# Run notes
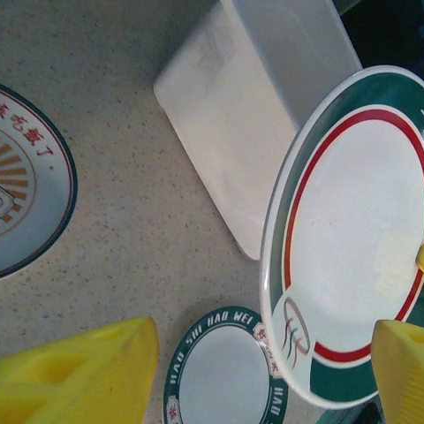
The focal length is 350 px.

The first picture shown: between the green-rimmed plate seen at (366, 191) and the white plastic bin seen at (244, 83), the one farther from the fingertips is the white plastic bin.
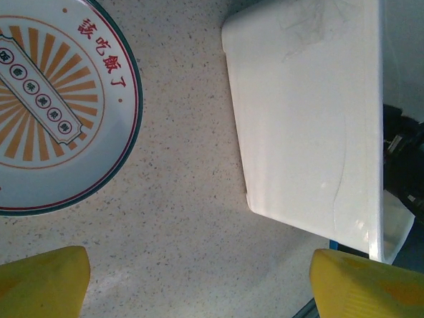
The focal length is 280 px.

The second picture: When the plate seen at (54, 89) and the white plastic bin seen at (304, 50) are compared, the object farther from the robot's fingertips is the white plastic bin.
